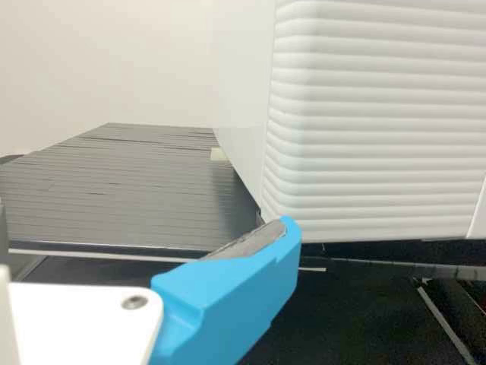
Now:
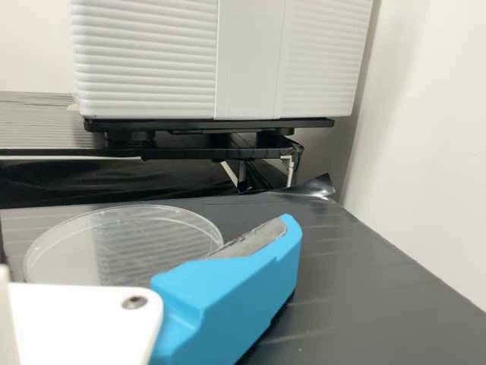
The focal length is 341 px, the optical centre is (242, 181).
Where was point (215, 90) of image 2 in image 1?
[476, 200]
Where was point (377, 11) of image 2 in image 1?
out of view
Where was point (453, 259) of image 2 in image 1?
out of view
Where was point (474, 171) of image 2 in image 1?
out of view
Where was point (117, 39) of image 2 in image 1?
[345, 136]
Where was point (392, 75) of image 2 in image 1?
out of view
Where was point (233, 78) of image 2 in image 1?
out of view
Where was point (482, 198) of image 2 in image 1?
out of view
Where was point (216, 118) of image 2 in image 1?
[468, 237]
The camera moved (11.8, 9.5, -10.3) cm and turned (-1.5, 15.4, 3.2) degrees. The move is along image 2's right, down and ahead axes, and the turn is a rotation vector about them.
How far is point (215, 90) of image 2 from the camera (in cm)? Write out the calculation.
Match in image 1: (476, 200)
Lens distortion: small
Without the rotation = (476, 200) rotated by (1.5, -15.4, -3.2) degrees = (360, 180)
Shift in x = 360 − 215 = 145 px
Pixels from centre = 360 − 242 = 118 px
Depth = (focal length × move right − pixels from centre × move ahead) ÷ shift = (341 × 11.8 − 118 × (-10.3)) ÷ 145 = (4023.8 − (-1215.4)) ÷ 145 = 5239.2 ÷ 145 = 36.1 cm
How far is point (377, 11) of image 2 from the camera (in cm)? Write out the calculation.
Match in image 1: out of view, so can't triangulate
Estimated depth ≈ 42.2 cm
